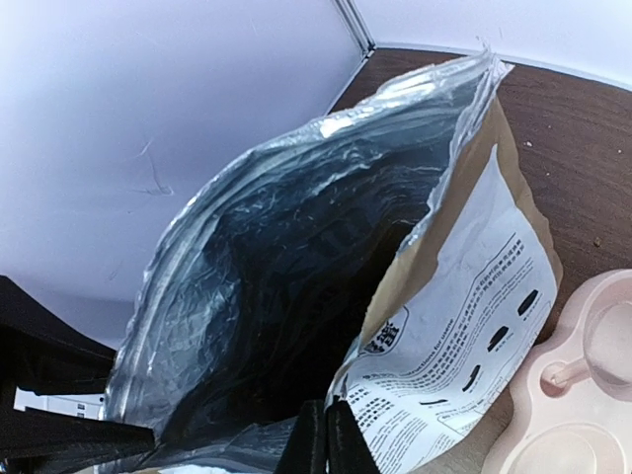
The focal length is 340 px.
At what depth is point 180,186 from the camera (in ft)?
1.672

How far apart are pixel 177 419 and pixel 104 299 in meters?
0.455

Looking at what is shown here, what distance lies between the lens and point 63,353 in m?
0.100

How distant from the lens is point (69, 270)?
0.407m

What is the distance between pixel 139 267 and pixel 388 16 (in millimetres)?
667

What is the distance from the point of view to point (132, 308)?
20.06 inches

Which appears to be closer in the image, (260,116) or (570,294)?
(570,294)

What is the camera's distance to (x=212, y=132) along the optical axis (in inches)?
20.42

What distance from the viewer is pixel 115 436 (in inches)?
3.52

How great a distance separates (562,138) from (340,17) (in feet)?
1.645

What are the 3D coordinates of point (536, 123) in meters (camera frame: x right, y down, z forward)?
(0.314, -0.161, 0.399)

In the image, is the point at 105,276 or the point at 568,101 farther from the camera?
the point at 105,276

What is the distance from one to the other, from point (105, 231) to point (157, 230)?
0.090 m

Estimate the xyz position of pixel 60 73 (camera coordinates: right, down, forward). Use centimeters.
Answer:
(-33.9, -21.0, 30.9)

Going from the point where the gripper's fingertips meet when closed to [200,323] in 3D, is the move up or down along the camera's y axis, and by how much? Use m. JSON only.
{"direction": "up", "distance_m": 0.018}

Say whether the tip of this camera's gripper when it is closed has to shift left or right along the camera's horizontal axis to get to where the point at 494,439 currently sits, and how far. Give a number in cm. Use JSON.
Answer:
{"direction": "right", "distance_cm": 18.1}

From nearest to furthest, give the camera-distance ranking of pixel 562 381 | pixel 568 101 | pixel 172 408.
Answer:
pixel 172 408 → pixel 562 381 → pixel 568 101

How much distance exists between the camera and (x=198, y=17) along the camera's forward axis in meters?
0.417

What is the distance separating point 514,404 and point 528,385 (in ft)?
0.156

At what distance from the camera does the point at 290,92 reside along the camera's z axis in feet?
1.964

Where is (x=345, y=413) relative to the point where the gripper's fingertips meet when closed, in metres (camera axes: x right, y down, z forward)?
(0.005, -0.007, -0.012)

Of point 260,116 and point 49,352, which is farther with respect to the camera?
point 260,116

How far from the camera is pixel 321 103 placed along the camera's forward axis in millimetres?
663

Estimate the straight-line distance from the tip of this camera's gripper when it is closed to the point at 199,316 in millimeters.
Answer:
65

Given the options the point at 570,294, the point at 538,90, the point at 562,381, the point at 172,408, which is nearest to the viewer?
the point at 172,408

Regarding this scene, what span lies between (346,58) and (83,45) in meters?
0.524

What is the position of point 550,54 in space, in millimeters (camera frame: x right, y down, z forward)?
(390, -305, 418)
